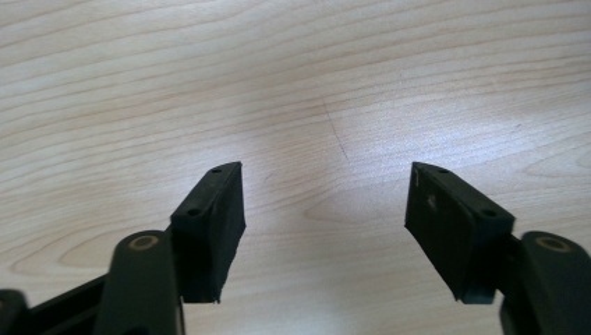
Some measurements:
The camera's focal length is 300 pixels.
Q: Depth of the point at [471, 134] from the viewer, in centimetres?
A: It's roughly 16.6 cm from the lens.
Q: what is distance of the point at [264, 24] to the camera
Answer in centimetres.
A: Around 14.4 cm.
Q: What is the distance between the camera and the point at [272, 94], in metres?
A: The camera is 0.154 m from the point at [272, 94].
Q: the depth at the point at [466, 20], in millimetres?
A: The point at [466, 20] sits about 148 mm away.
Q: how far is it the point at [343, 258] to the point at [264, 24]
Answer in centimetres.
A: They're about 13.9 cm apart.
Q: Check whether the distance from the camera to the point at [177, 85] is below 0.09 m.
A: no
